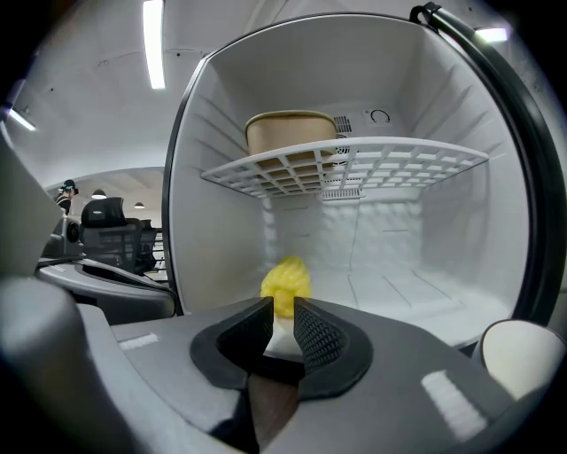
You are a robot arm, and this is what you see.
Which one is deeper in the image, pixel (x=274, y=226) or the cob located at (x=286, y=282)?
Pixel (x=274, y=226).
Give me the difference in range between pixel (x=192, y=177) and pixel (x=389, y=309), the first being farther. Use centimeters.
3.2 centimeters.
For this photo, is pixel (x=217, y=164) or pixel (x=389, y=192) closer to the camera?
Pixel (x=217, y=164).
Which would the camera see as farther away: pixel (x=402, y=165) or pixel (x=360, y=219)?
Pixel (x=360, y=219).
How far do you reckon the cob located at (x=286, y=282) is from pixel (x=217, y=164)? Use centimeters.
19.0 centimeters.
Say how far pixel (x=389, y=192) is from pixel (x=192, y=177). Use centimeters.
35.0 centimeters.
